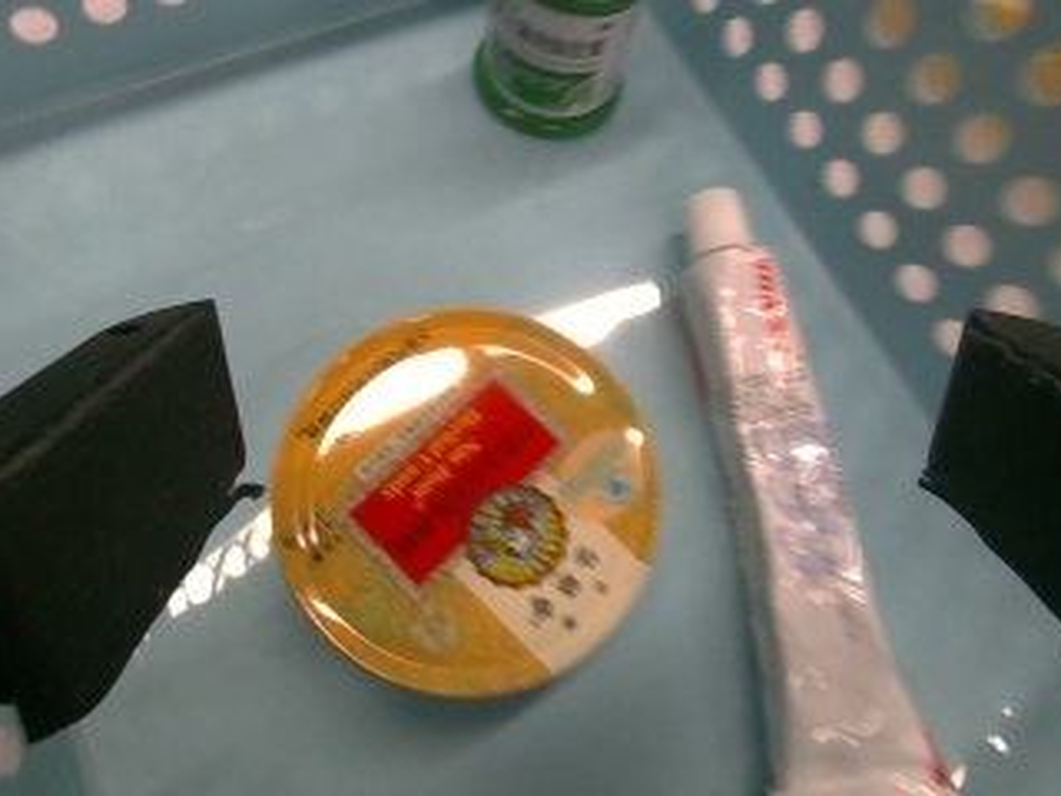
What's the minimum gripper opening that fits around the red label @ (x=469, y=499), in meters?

0.015 meters.

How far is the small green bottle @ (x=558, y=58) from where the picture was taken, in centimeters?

16.1 centimeters.

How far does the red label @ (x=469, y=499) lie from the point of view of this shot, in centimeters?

12.8 centimeters.

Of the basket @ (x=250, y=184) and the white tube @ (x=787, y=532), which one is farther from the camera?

The basket.

